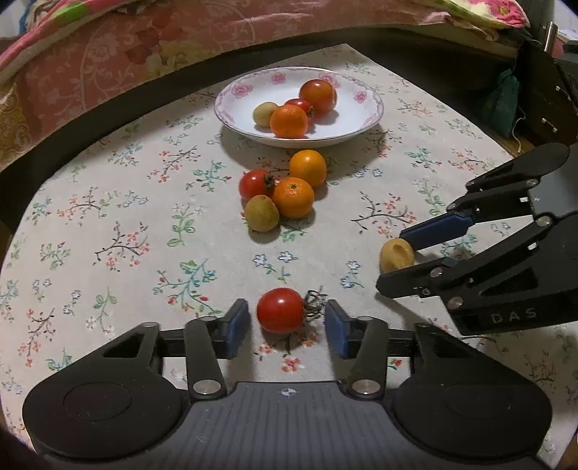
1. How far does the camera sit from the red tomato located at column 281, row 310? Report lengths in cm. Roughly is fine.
14
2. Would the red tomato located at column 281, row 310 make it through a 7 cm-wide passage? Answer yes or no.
Yes
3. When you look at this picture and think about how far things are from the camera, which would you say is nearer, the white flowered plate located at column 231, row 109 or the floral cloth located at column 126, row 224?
floral cloth
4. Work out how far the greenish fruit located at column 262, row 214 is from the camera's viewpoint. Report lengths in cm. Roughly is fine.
19
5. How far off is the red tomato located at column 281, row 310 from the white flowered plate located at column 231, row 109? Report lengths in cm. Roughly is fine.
23
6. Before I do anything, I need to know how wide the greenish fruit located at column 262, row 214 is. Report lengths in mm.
23
